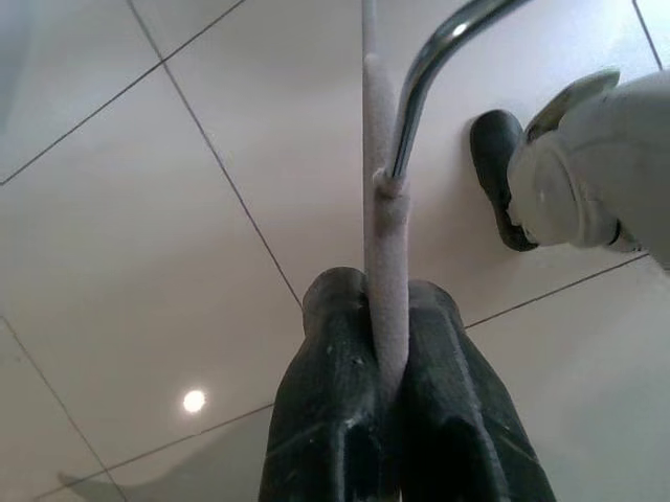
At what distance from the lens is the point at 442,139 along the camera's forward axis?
1.958ft

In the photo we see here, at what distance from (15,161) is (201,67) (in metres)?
0.451

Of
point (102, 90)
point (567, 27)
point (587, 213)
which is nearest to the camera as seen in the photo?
point (587, 213)

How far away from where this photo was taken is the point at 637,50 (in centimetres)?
52.5

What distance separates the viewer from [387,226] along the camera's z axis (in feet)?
0.226

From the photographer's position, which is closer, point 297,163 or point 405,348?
point 405,348

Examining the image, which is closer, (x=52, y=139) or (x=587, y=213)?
(x=587, y=213)

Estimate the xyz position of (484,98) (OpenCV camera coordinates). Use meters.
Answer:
(0.199, -0.211, 0.572)

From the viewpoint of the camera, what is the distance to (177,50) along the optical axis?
2.093 ft

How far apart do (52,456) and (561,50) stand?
1.318 meters

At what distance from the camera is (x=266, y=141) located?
64.3cm

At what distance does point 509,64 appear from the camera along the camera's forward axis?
554 millimetres

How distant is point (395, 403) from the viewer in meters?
0.063

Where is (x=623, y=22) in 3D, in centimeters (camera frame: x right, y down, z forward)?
(35.4, -28.8, 51.9)

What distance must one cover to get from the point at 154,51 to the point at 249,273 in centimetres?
38.0

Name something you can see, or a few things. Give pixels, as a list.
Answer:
- hanger (386, 224)

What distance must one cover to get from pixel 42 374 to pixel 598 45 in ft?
3.938

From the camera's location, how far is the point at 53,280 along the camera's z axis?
86.6 centimetres
